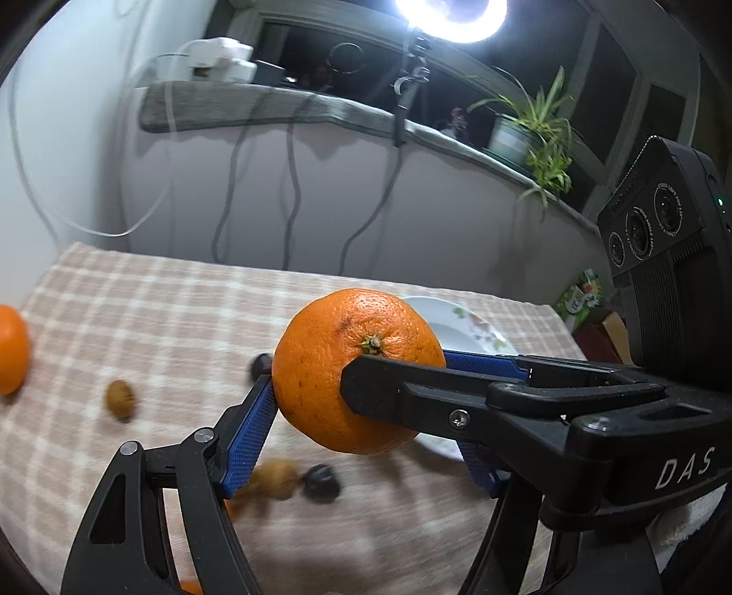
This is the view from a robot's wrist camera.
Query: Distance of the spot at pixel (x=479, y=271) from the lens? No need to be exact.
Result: about 62cm
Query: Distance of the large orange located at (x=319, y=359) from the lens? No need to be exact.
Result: about 9cm
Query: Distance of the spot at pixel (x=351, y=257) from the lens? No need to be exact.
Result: about 53cm
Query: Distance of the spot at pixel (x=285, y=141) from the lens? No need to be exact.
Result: about 36cm
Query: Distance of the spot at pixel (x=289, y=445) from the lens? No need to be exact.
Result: about 17cm
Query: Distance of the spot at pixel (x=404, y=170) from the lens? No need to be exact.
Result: about 43cm
